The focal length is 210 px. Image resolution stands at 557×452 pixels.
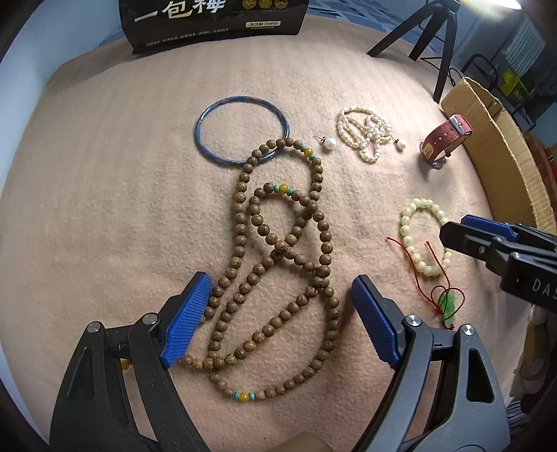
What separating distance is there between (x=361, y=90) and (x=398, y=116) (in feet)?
0.155

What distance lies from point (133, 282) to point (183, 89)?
0.545 feet

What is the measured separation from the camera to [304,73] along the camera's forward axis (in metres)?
0.180

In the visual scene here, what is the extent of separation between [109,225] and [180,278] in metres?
0.067

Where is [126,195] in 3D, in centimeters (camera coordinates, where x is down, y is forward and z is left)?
(-1.6, 12.1, 10.6)

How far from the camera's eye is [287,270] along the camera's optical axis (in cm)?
11.8

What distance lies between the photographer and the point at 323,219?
128 mm

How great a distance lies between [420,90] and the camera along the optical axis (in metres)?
0.211

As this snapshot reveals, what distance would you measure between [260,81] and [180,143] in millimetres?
95

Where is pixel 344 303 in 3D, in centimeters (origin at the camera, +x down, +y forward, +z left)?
(4.9, 11.5, -3.8)

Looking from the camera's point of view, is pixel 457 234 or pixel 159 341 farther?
pixel 457 234

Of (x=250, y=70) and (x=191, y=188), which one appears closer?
(x=191, y=188)

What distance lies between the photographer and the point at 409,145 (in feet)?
0.539

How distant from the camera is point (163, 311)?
7.4cm

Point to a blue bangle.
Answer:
(240, 130)

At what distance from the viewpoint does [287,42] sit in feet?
0.668

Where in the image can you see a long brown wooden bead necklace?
(278, 243)

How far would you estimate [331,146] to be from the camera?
147 millimetres

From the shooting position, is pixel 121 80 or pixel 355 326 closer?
pixel 355 326
